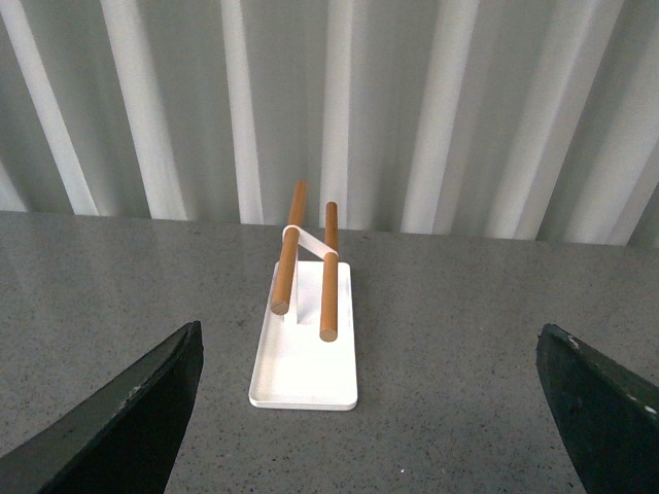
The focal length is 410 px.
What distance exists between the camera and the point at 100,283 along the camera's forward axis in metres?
0.561

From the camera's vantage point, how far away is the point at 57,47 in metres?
0.579

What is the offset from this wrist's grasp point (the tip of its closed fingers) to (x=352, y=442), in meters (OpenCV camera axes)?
(0.012, 0.149, 0.267)

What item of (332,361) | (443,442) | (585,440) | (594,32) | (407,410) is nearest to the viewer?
(585,440)

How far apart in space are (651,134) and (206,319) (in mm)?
681

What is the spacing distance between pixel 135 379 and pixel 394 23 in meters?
0.597

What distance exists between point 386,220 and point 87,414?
2.267 ft

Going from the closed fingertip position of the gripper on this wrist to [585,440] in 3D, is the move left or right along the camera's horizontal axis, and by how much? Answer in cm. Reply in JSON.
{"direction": "right", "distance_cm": 4.3}

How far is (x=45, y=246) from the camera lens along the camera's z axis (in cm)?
64.0

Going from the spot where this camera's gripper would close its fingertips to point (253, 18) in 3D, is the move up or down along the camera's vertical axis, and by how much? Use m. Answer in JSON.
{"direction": "up", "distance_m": 0.332}

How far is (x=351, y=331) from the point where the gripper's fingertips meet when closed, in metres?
0.397

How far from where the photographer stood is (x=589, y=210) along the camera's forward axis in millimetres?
693

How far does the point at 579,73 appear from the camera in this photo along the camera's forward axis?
22.33 inches

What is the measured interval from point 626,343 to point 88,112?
2.721 ft

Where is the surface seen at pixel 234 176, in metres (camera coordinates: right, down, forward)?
(-0.161, -0.130, 0.696)

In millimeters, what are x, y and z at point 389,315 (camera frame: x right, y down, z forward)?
(77, 80, 526)

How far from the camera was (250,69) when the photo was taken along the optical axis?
570 mm

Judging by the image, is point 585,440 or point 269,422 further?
point 269,422

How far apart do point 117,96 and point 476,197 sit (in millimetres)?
603

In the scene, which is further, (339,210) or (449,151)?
(339,210)

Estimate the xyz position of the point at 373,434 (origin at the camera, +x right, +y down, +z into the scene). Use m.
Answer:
(0.040, 0.167, 0.376)

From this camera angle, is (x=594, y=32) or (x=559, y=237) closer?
(x=594, y=32)

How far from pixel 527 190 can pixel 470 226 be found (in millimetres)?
116

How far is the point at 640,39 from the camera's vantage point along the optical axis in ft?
1.831

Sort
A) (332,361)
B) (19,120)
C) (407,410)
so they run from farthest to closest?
1. (19,120)
2. (332,361)
3. (407,410)

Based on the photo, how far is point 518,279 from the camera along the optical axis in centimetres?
61.3

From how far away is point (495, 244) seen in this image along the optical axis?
2.326ft
